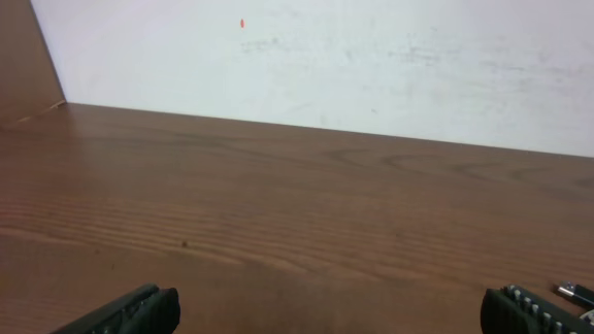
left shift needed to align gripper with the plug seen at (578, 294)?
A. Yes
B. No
B. No
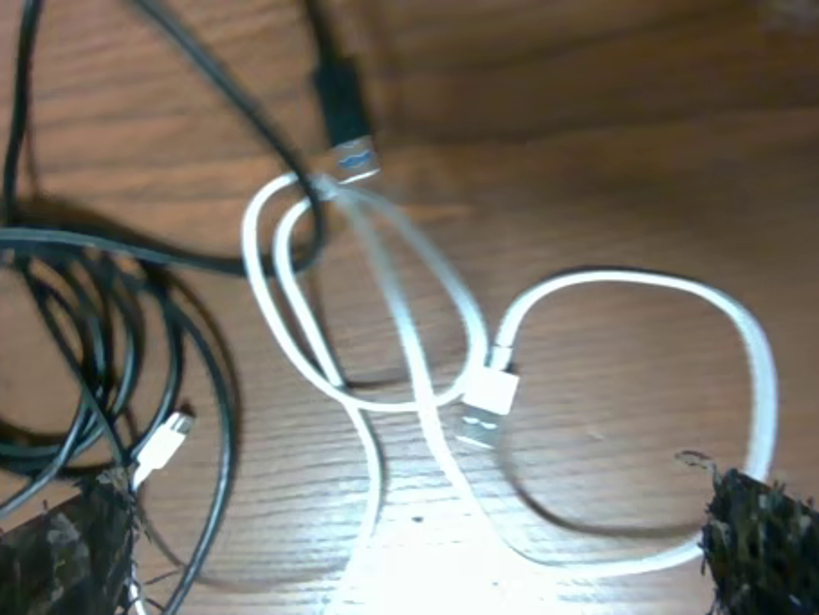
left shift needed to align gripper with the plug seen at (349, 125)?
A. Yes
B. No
A. Yes
